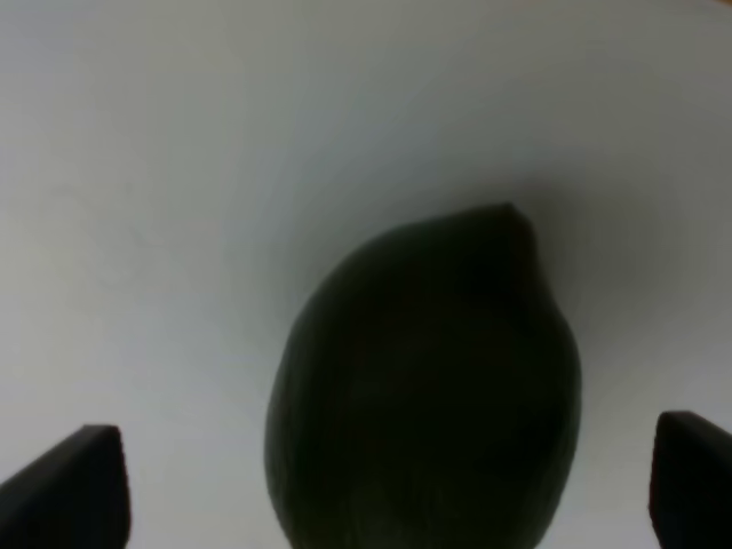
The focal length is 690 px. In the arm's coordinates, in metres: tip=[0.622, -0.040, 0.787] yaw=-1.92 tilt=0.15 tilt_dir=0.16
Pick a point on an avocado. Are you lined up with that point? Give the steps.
Avocado: pixel (423, 418)
Where the gripper would land: (384, 431)
Error right in the picture ≈ 0.007 m
Error up in the picture ≈ 0.002 m
Picture right, in the arm's axes = (cos(yaw), sin(yaw)) = (cos(-1.92), sin(-1.92)) = (-0.342, -0.940)
Picture up, in the arm's axes = (-sin(yaw), cos(yaw)) = (0.940, -0.342)
Move = error right * picture right + error up * picture up = 0.007 * (-0.342, -0.940) + 0.002 * (0.940, -0.342) = (-0.001, -0.007) m
Goal = tip + move = (0.622, -0.040) + (-0.001, -0.007) = (0.621, -0.047) m
Distance to move = sqrt((-0.001)^2 + (-0.007)^2) = 0.007 m
Lined up (within 0.02 m)? 0.007 < 0.02, so yes
